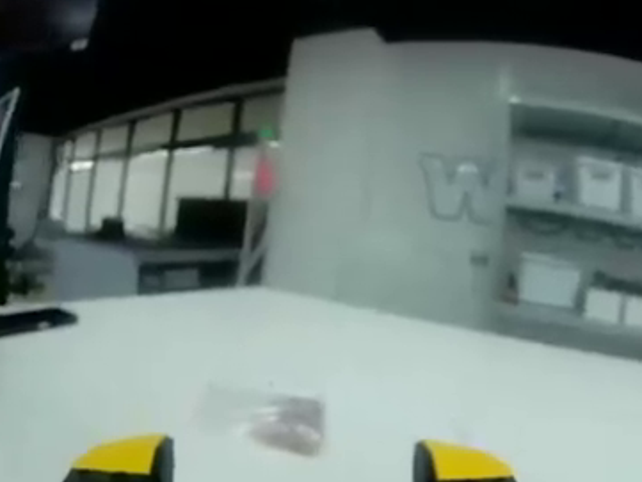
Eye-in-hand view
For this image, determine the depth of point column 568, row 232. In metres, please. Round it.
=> 2.14
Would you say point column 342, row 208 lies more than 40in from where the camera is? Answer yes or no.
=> Yes.
